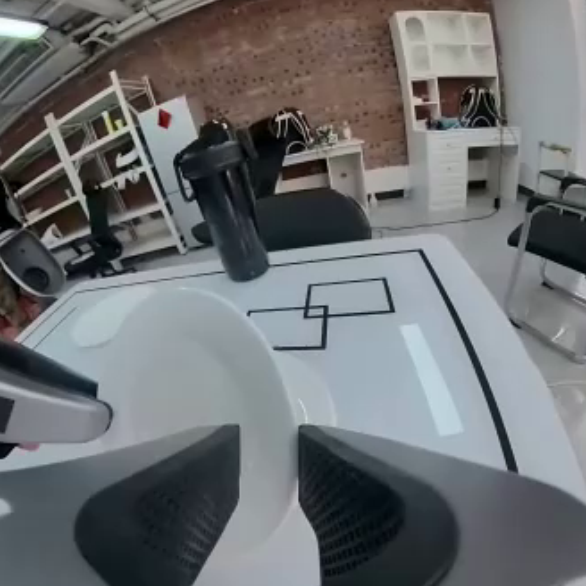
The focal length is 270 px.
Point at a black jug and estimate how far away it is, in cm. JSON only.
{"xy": [215, 165], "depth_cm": 29.4}
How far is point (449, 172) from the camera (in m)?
2.067
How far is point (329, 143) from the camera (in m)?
2.271
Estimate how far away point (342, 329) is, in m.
0.263
